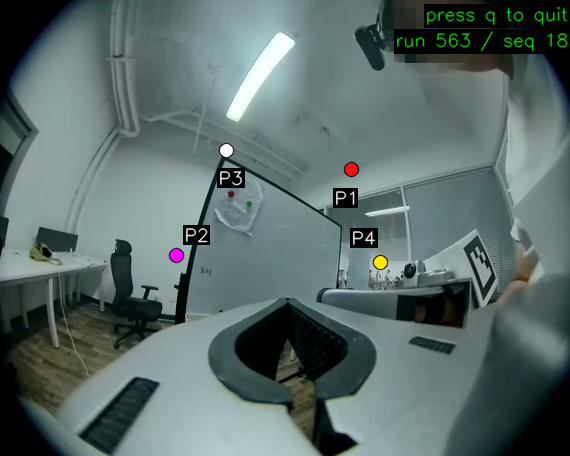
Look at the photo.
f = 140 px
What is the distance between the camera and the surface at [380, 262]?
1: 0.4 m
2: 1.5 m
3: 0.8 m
2
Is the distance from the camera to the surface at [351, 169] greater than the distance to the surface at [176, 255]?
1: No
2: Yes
2
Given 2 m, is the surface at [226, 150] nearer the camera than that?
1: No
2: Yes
1
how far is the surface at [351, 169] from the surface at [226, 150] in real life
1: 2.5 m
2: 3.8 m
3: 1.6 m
1
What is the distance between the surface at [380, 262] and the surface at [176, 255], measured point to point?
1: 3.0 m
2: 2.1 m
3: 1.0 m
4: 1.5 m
1
